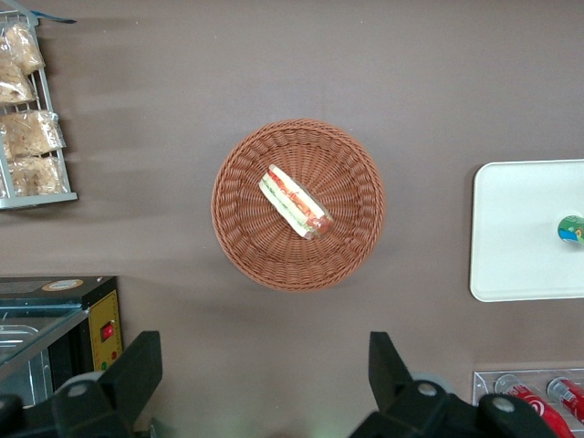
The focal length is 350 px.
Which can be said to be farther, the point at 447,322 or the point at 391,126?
the point at 447,322

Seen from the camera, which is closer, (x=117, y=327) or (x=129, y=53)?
(x=129, y=53)

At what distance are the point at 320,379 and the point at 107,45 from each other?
694 mm

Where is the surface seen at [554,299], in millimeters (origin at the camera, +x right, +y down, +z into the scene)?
(489, 143, 662)

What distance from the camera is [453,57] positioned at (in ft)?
1.928

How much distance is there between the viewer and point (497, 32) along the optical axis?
0.583 meters

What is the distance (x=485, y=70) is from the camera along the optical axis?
592mm

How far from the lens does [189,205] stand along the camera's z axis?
62.0cm

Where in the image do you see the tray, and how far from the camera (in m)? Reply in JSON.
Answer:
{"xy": [516, 237], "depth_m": 0.637}

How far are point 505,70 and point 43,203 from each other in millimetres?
782

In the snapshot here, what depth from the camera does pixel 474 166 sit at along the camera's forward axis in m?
0.617

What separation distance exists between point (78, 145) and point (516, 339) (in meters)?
0.869

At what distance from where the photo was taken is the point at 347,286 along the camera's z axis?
25.47 inches

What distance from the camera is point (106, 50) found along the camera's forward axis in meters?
0.574

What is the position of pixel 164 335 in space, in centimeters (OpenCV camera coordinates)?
(-25.1, 21.6, 68.1)

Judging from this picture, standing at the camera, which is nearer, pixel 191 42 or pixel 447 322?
pixel 191 42

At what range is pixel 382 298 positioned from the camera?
652 mm

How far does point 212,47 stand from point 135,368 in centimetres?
57.7
